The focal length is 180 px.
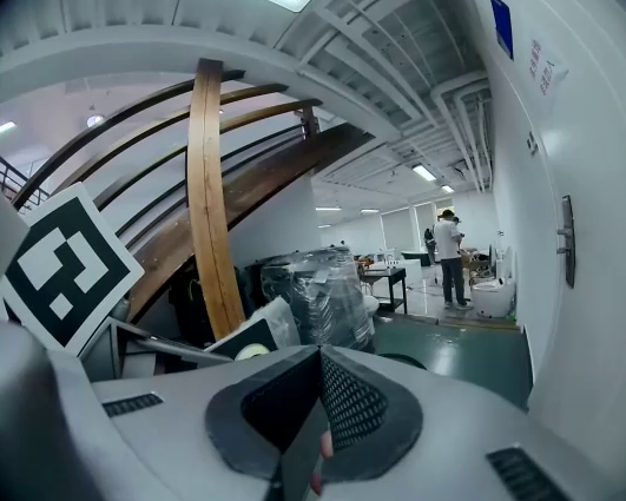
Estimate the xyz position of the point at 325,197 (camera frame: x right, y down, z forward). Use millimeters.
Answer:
(334, -1393, 4576)

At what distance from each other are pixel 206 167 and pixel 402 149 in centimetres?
324.0

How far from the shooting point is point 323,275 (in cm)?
115.4

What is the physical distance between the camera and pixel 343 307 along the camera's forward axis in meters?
1.244

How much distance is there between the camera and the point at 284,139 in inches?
108.40

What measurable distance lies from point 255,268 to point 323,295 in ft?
3.425

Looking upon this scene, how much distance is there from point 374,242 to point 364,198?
4.598 feet

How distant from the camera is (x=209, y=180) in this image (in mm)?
700

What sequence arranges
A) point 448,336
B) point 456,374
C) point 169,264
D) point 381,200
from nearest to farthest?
point 169,264 → point 456,374 → point 448,336 → point 381,200

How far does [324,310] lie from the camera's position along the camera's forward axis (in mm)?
1136

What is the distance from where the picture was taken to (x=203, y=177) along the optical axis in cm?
68.6

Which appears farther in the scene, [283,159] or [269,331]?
[283,159]

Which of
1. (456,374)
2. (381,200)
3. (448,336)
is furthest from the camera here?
(381,200)

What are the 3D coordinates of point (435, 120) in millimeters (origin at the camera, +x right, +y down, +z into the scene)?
(1315, -1436, 1471)

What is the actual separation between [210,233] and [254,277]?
1312 millimetres

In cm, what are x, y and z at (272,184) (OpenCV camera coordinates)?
(-24.5, -40.4, 105.0)

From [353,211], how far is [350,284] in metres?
3.668

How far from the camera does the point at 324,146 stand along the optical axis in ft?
4.458

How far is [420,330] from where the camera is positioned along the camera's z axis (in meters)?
1.703

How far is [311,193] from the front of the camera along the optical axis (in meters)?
2.938

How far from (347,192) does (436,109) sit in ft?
10.362

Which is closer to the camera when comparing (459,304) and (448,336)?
(448,336)

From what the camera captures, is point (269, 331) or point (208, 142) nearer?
point (269, 331)
